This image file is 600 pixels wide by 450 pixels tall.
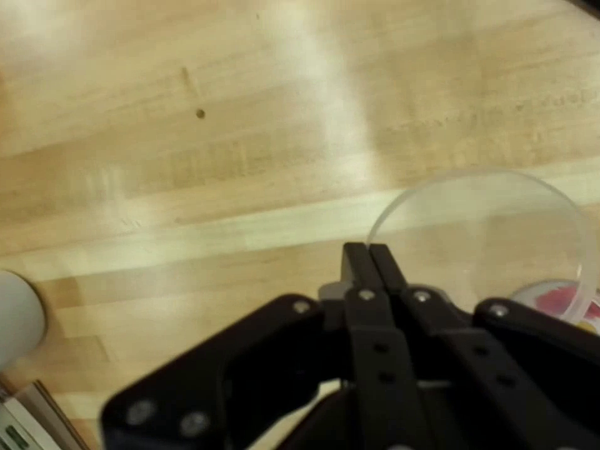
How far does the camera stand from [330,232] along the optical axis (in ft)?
1.023

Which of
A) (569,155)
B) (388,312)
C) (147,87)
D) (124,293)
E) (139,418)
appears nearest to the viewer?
(139,418)

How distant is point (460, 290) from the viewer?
0.291 metres

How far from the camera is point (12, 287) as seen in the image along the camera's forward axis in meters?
0.370

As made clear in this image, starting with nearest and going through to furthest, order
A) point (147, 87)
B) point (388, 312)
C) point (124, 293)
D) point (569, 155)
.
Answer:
point (388, 312) → point (569, 155) → point (147, 87) → point (124, 293)

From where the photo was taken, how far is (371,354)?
95 mm

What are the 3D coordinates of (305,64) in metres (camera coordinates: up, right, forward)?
(0.100, 0.004, 0.287)

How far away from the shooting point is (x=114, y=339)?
38.5cm

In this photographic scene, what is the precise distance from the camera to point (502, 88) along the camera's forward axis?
264 mm

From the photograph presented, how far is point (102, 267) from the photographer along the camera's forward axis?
0.368 metres

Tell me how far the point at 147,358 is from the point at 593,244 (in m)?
0.333

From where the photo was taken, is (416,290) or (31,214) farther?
(31,214)

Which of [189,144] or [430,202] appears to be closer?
[430,202]

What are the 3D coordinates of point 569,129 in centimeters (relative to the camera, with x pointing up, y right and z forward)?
(5.4, 15.1, 26.1)

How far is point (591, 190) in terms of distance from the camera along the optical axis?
0.266 metres

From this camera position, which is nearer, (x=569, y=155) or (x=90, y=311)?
(x=569, y=155)

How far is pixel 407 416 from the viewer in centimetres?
7.5

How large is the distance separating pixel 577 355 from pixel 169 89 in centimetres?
28.7

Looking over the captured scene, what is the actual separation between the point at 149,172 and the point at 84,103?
0.228ft

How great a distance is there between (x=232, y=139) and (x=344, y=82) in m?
0.084

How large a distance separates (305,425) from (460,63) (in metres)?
0.241

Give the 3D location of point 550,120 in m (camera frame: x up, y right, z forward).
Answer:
(0.059, 0.141, 0.262)
